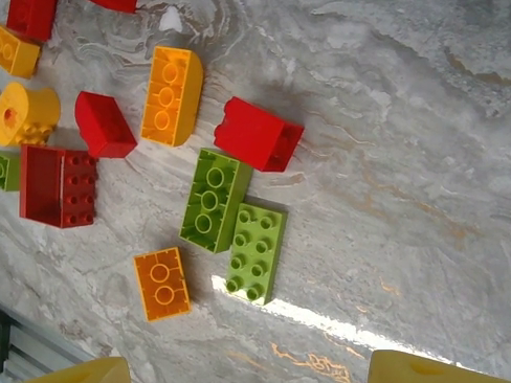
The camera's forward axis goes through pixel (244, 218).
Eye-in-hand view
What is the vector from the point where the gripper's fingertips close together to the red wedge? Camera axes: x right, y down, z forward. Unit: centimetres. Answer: (-10.5, -10.6, 21.0)
